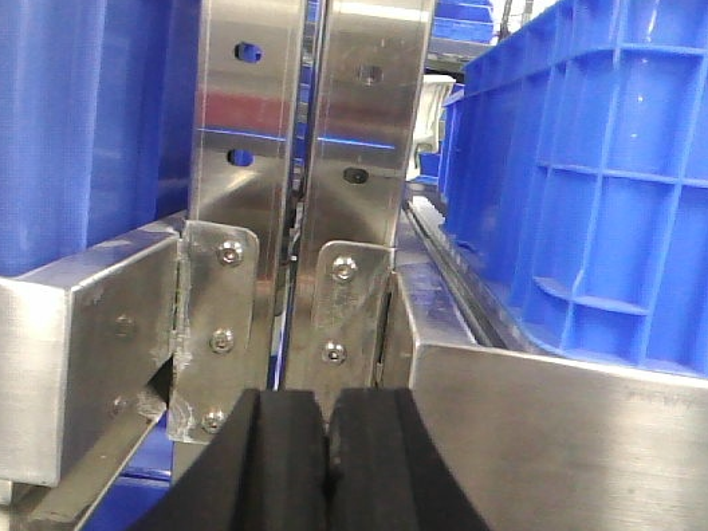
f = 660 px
Depth of point (697, 413) from the viewer? Roughly is fine. Spell it out. -> Twenty-two centimetres
How far away from the viewer does point (130, 327) sit? Roughly is fine. Spell it out. -> Thirty centimetres
What is the depth value of point (692, 342)? Roughly is fine. Spell it out. -> Twenty-seven centimetres
Checking: how far is point (361, 231) from my camera right now? Roughly is fine. Spell it out. -> Thirty-four centimetres
